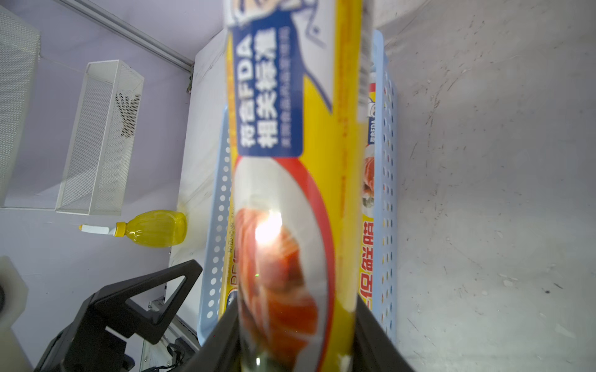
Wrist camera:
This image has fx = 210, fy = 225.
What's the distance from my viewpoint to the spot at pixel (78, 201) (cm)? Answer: Maybe 49.9 centimetres.
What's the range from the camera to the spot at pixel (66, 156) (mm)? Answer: I'd say 506 millimetres.
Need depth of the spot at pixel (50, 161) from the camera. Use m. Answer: Roughly 0.486 metres.
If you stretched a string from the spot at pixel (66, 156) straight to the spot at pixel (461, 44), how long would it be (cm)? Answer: Straight line: 78.5 centimetres.
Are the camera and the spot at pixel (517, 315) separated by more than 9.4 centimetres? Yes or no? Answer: Yes.
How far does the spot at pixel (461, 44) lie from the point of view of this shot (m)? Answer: 0.214 metres.
